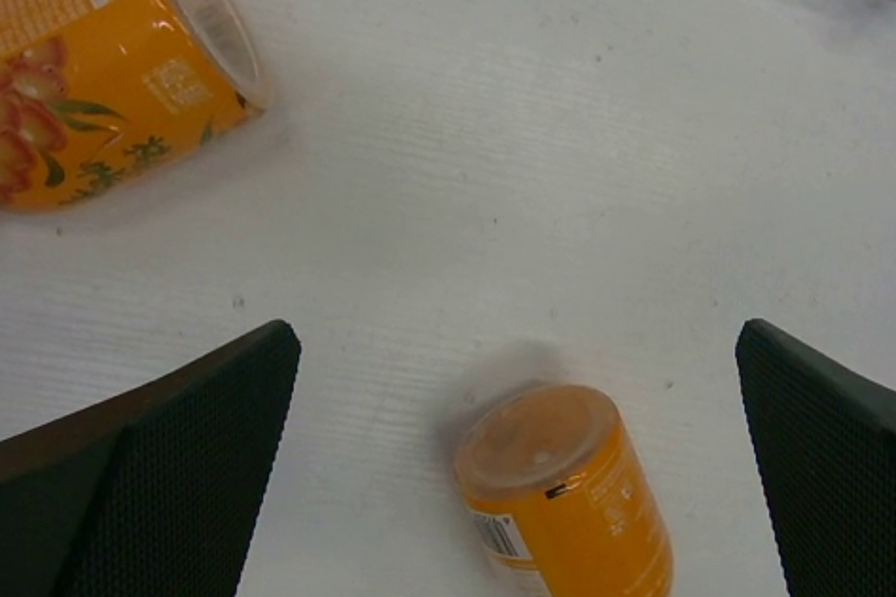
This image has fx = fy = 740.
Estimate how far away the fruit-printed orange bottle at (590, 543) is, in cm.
25.2
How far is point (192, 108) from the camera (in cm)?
19.7
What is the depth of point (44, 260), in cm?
24.1
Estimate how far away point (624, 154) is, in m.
0.299
